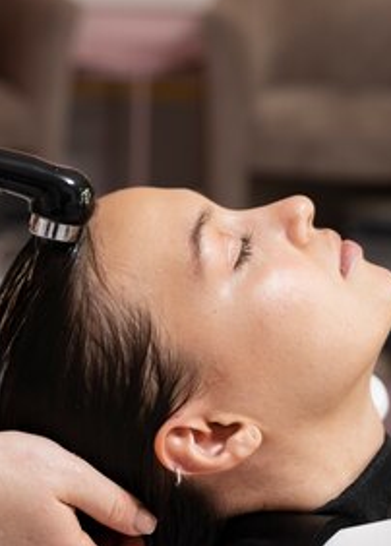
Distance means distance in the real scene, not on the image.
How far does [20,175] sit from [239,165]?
3078 millimetres

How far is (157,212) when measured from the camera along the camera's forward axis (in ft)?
4.16

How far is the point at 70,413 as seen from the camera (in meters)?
1.21

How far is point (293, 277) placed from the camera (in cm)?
125

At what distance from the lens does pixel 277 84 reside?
451 cm

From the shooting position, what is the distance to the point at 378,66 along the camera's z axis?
14.8ft

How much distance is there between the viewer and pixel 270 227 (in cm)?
129

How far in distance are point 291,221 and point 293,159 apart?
9.43 ft

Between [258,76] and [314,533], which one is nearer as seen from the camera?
[314,533]

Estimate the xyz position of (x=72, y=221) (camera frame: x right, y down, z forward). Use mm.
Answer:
(-94, -39, 1190)

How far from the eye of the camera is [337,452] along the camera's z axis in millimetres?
1280

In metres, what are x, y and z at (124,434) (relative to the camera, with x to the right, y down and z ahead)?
(-0.06, 0.13, 1.22)

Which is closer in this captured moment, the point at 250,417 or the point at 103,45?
the point at 250,417

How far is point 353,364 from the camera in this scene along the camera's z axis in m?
1.25

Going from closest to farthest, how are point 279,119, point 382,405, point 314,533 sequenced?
1. point 314,533
2. point 382,405
3. point 279,119

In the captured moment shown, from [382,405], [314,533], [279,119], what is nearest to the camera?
[314,533]

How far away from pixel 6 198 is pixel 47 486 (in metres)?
2.57

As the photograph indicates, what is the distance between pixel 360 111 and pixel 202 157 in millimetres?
570

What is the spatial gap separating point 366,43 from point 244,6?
14.8 inches

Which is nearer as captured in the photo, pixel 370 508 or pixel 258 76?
pixel 370 508

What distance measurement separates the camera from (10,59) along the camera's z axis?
171 inches

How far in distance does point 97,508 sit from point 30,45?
3.28m

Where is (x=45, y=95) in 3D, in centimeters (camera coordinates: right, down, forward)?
(-41, -48, 422)
